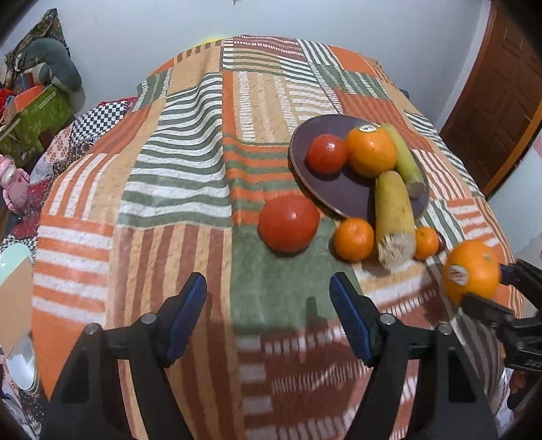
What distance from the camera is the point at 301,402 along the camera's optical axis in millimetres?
106

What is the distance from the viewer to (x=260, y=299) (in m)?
0.156

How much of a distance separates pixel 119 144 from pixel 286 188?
0.243 m

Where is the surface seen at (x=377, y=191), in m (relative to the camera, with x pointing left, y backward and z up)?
(-0.110, -0.202, 0.030)

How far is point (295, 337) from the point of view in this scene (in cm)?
13.9

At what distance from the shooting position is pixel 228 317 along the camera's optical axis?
142 millimetres

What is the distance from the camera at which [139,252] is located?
169 millimetres

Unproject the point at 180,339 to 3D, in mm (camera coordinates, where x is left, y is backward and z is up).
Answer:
(36, -71, -48)

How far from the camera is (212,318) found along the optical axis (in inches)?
5.50

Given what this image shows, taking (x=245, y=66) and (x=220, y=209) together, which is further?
(x=245, y=66)

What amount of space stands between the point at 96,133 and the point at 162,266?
64.1 centimetres

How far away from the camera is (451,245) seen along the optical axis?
0.192 metres

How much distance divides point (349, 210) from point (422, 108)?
2075 mm

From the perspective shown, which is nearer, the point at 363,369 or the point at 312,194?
the point at 363,369

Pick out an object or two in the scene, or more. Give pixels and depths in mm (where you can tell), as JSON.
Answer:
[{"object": "dark plate", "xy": [342, 190], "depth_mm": 232}, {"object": "striped patchwork cloth", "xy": [184, 162], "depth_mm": 238}, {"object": "wooden door", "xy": [495, 110]}, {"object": "loose tomato", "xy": [289, 224], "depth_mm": 164}, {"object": "yellow corn cob", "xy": [394, 218], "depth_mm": 157}, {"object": "green corn cob", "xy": [404, 156], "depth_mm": 225}]

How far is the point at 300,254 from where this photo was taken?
18.5cm

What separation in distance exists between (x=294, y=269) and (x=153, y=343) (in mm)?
131

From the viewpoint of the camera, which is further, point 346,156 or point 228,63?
point 228,63
